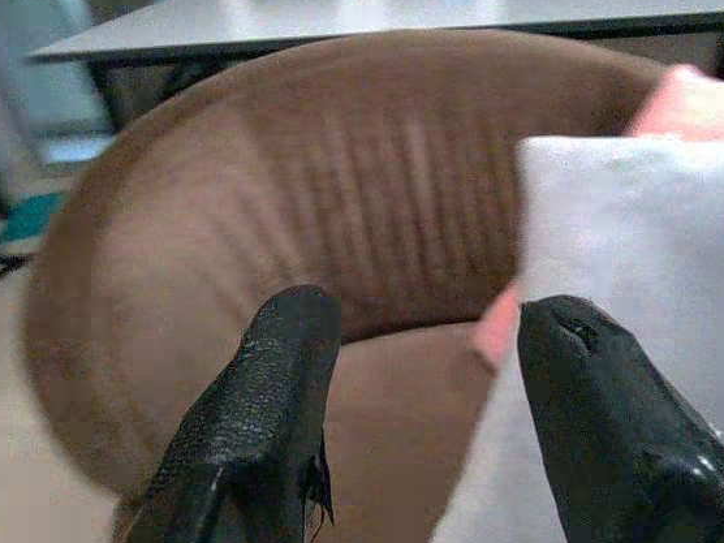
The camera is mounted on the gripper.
Could you check which is nearer to the camera, the pillow at column 655, row 304 or the spot at column 432, row 108?
1. the spot at column 432, row 108 2. the pillow at column 655, row 304
2.
How far would I have to move to get from the spot at column 623, row 275 to the pillow at column 655, row 304 in a straight line?
1. 1.2 inches 2. 6.1 inches 3. 3.5 inches 4. 2.0 inches
1.
How far is the spot at column 267, row 410 from me, looking through this camera?
1. 5.1 inches 2. 2.5 inches 3. 1.2 inches 4. 0.6 inches
2.
Tell me the distance from the viewpoint to the spot at column 236, row 387.
1. 5.1 inches 2. 1.4 inches 3. 2.6 inches 4. 0.7 inches
3.
In this image, which is closer: the spot at column 623, row 275 or the spot at column 408, row 399?
1. the spot at column 623, row 275 2. the spot at column 408, row 399
1.
In this image, is the spot at column 222, row 416 over 1.8 inches away from the camera?
1. Yes 2. No
1.
